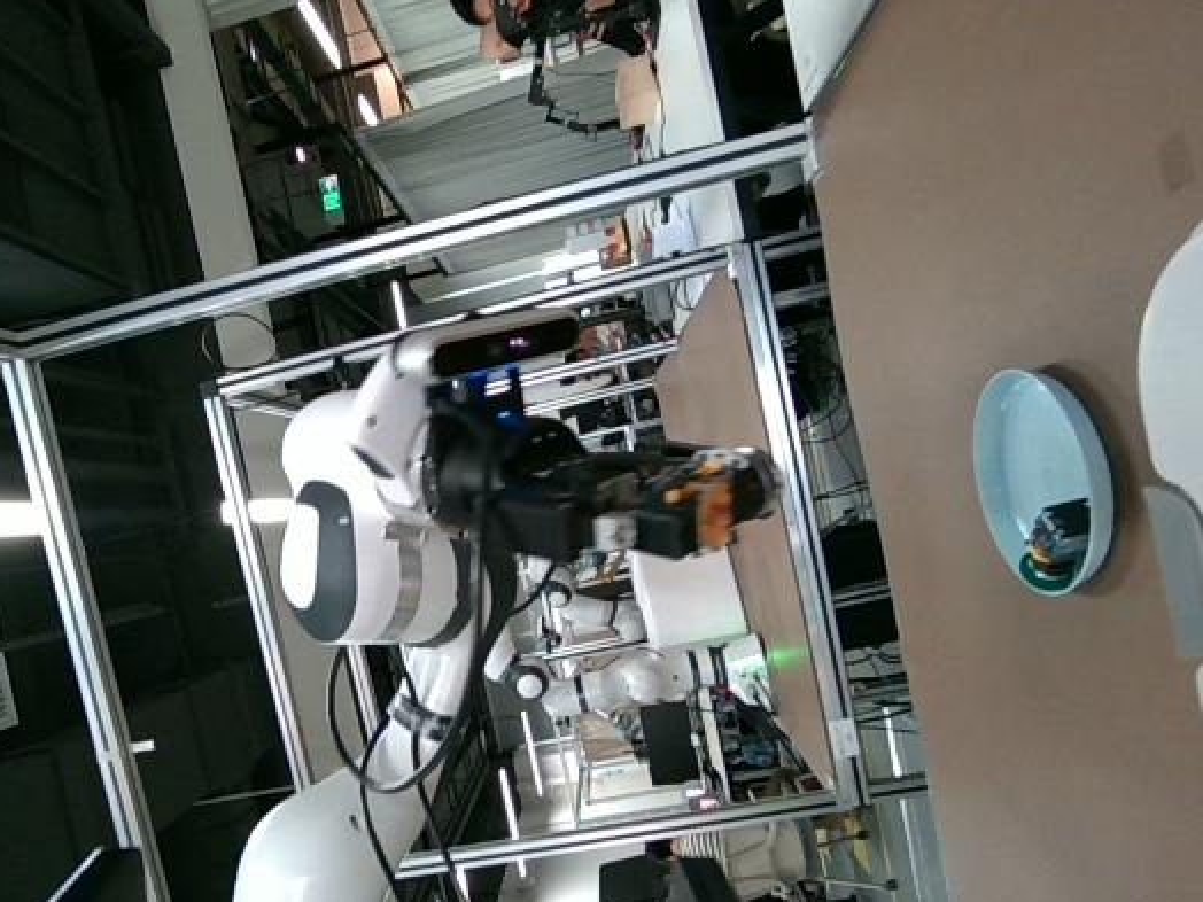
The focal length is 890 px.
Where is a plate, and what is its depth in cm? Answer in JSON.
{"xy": [1036, 441], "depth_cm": 70.2}
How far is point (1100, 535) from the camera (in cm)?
61.9
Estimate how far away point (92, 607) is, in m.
1.36
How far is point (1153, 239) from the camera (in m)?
0.53
